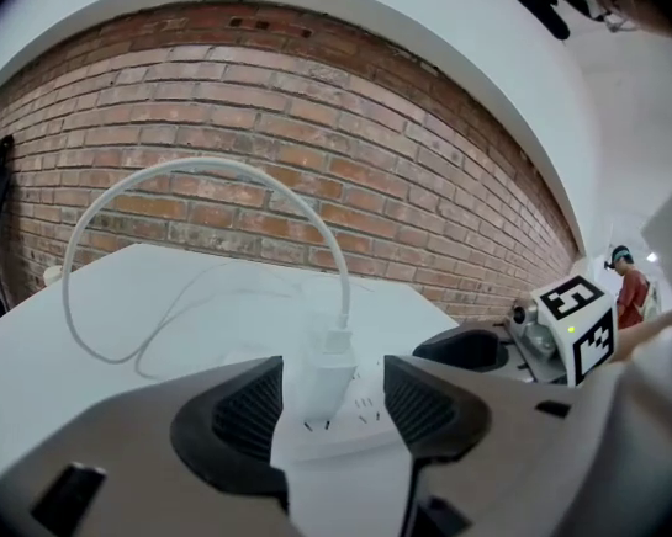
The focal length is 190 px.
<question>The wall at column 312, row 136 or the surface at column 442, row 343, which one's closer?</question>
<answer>surface at column 442, row 343</answer>
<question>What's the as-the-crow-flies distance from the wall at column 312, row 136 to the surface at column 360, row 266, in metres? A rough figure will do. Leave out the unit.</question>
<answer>0.37</answer>
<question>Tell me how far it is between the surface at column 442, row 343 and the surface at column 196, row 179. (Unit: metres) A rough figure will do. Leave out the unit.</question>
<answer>0.57</answer>
